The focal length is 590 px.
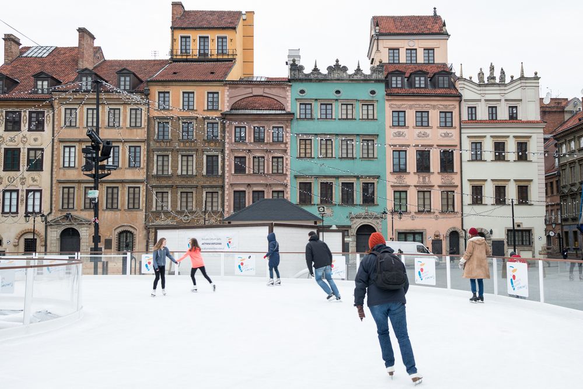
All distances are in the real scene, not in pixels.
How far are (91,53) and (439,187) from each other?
3195 centimetres

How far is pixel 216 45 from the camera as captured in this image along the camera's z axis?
5238 cm

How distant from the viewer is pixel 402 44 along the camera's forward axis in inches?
2077

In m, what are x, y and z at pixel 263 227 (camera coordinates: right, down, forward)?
(-1.26, 1.47, 26.58)

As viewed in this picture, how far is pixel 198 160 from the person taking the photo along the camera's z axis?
46625 mm

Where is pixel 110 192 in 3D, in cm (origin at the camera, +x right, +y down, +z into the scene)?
(-1426, -18, 4672)

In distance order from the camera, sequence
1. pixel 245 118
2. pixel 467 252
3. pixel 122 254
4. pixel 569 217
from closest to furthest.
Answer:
pixel 467 252 < pixel 122 254 < pixel 245 118 < pixel 569 217

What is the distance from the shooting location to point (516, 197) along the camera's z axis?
46.8 metres

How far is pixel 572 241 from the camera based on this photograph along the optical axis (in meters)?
58.1

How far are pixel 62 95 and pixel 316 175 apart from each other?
21013mm

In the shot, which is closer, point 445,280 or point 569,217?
point 445,280

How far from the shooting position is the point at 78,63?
50.8m

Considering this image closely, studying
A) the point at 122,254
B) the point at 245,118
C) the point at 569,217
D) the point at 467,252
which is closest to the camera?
the point at 467,252

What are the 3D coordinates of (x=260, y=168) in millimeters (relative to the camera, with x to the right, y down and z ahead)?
(-2435, -2068, 46656)

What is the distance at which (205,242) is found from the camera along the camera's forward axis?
2780 centimetres

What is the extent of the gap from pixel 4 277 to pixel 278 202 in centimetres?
2265

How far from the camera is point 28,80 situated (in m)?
49.3

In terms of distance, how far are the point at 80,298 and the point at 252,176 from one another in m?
34.2

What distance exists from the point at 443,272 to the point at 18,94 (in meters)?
40.3

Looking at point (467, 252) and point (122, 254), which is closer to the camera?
point (467, 252)

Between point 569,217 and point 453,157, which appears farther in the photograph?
point 569,217

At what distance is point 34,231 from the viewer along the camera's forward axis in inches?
1790

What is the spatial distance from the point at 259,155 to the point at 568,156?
31.6m
